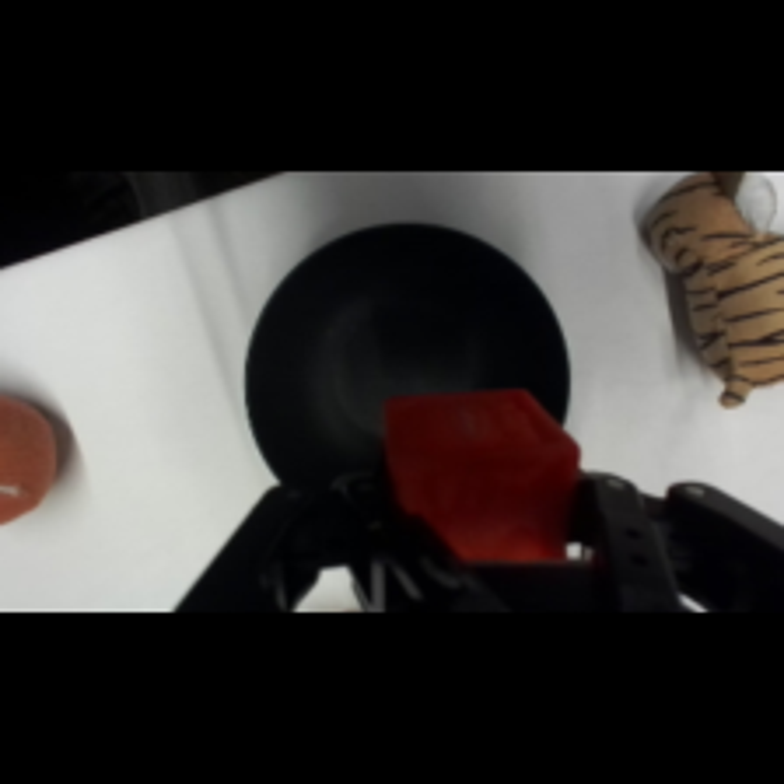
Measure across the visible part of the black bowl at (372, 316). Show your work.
Real size ≈ 17.0 cm
Edges: (248, 386), (545, 304)
Size in the image = √((545 − 248)² + (386 − 304)²) = 308 px
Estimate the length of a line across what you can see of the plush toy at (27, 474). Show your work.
Real size ≈ 6.8 cm
Edges: (27, 512), (28, 407)
Size in the image = √((28 − 27)² + (512 − 407)²) = 105 px
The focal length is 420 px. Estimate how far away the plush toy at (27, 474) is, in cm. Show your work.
Depth = focal length × real size ÷ size in the image = 420 × 6.8 ÷ 105 = 27.2 cm
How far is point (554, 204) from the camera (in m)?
0.267
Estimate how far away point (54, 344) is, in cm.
29.4
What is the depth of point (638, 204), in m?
0.265
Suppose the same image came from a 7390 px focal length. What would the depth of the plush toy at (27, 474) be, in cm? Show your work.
Depth = focal length × real size ÷ size in the image = 7390 × 6.8 ÷ 105 = 478.6 cm
